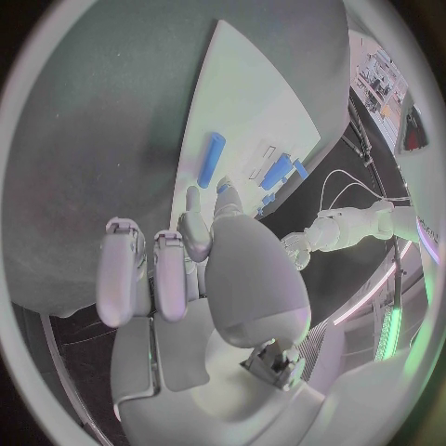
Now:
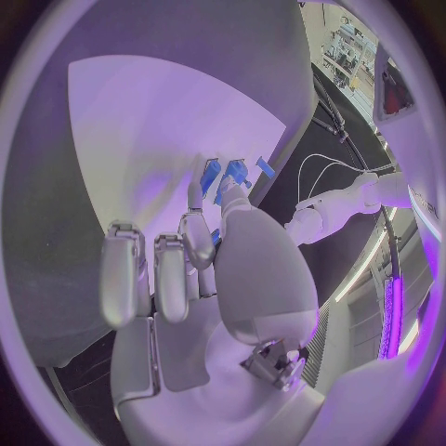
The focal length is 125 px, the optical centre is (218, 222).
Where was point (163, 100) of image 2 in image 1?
[259, 90]
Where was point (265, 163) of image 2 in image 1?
[300, 164]
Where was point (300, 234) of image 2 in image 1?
[318, 240]
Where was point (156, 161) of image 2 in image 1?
[239, 131]
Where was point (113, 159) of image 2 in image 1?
[217, 114]
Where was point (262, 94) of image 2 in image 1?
[311, 106]
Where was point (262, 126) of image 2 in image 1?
[305, 132]
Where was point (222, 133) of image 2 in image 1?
[280, 128]
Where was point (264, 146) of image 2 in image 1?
[301, 149]
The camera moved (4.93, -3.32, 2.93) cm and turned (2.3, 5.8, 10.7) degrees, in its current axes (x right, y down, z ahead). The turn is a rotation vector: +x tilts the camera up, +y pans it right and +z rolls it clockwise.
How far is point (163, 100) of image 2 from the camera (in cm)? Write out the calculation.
Same point in image 1: (259, 90)
Lens distortion: too large to triangulate
Estimated depth ≈ 6.8 cm
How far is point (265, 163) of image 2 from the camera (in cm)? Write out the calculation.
Same point in image 1: (300, 164)
Lens distortion: too large to triangulate
Estimated depth ≈ 24.2 cm
